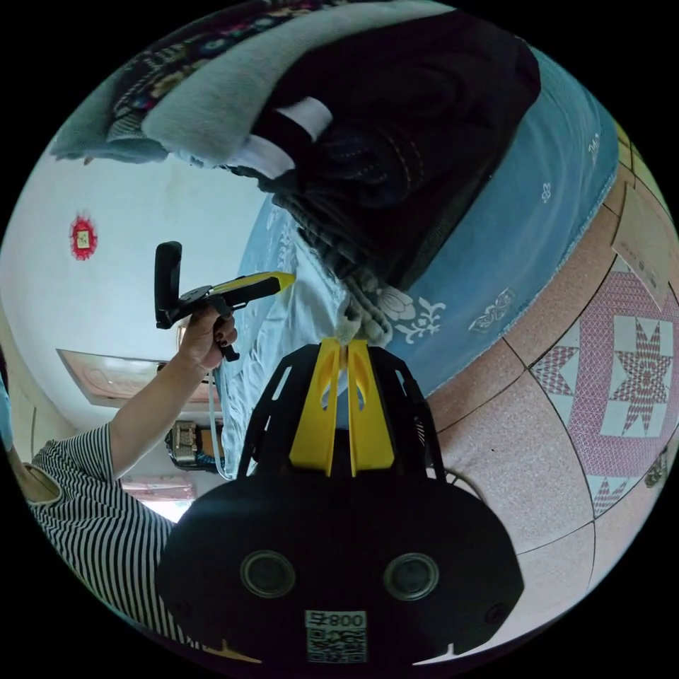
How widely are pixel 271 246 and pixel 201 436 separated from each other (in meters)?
3.268

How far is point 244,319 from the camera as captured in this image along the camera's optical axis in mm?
871

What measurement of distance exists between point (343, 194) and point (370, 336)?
153 millimetres

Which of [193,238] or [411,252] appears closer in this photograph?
[411,252]

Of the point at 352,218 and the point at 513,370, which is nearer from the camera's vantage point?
the point at 352,218

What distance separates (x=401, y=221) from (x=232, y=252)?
134.3cm

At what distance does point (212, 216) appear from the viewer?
886 millimetres

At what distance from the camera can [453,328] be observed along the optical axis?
27.4 centimetres

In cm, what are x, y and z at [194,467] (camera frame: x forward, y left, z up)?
(228.3, 239.3, -196.2)

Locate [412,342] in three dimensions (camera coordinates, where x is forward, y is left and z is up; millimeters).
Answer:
(266, -97, 3)

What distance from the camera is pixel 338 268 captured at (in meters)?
0.207

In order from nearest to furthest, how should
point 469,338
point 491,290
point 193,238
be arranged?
1. point 491,290
2. point 469,338
3. point 193,238

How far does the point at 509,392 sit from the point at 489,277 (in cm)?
62.7

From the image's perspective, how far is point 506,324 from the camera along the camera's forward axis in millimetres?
355

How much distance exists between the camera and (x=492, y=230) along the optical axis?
0.534 ft

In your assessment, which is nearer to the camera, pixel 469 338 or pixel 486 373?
pixel 469 338

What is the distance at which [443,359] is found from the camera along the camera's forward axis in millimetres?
353

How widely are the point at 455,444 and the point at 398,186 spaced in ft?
3.088

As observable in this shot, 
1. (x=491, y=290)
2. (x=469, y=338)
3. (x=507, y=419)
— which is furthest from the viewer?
(x=507, y=419)

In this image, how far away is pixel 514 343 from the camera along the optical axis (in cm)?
57.6

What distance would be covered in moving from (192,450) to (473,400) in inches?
133.84

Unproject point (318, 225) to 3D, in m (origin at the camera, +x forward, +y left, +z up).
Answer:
(0.184, 0.025, 0.124)

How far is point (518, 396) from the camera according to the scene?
55.0cm
